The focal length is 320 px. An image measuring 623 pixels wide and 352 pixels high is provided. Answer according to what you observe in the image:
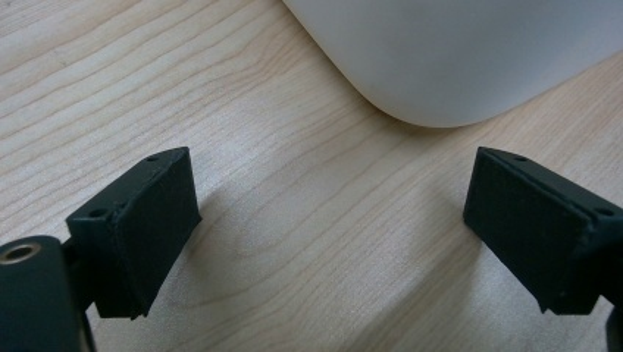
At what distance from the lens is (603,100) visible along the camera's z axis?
0.508 feet

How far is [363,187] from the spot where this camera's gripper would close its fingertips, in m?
0.025

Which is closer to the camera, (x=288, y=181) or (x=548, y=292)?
(x=548, y=292)

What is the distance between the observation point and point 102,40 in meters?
0.143

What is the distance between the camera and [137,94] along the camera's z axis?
13.7cm

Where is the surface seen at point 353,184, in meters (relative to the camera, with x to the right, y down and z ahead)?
(0.018, 0.004, 0.135)

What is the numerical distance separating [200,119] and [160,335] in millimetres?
85

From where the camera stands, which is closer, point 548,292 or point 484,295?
point 548,292

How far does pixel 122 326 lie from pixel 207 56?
114mm

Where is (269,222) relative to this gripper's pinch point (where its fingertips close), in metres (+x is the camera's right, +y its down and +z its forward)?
(-0.027, 0.012, 0.015)

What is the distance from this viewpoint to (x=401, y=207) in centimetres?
13.3

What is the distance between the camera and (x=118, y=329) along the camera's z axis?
108 mm

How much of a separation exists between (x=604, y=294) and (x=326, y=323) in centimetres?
8.1

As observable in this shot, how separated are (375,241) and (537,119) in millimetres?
100

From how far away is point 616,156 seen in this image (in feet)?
0.478

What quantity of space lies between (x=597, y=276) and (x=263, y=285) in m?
0.097

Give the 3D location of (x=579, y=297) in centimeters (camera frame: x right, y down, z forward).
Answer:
(6.1, 2.7, 7.1)

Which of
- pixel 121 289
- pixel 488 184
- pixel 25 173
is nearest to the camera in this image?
pixel 121 289

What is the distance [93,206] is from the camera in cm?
6.4

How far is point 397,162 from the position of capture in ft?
0.456

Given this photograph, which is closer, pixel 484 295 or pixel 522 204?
pixel 522 204

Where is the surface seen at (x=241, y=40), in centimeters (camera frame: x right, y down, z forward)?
(-3.2, -6.4, 15.0)

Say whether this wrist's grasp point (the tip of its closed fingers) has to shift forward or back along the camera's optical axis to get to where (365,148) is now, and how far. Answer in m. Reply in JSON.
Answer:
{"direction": "forward", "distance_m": 0.027}

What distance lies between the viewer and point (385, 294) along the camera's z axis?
12.2 cm

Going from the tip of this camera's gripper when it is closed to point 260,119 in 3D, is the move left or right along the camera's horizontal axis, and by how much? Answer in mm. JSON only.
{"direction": "left", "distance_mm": 32}

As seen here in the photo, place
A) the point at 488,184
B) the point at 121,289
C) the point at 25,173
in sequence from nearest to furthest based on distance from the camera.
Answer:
the point at 121,289
the point at 488,184
the point at 25,173

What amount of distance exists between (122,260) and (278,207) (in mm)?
71
